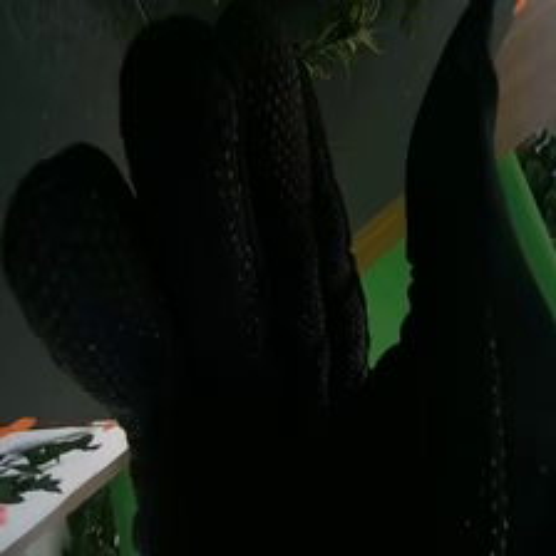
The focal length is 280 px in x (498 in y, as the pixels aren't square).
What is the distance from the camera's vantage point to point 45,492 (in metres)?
0.354

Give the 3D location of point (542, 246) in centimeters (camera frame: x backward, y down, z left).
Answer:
(-108.7, -6.4, -102.2)

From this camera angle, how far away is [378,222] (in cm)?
33.5

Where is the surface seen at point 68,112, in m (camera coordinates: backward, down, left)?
(-0.109, -0.036, 0.083)

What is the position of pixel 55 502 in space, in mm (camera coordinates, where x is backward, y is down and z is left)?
(-396, 181, 320)

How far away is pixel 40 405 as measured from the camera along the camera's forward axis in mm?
222

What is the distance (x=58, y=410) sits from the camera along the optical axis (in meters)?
0.239

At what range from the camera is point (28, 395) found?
207 mm

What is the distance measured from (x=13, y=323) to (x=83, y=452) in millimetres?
207

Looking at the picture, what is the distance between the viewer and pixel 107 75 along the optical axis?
10.8 centimetres

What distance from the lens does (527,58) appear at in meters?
0.270

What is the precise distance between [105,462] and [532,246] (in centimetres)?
144.8

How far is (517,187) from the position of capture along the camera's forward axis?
3.760ft

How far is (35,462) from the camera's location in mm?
279
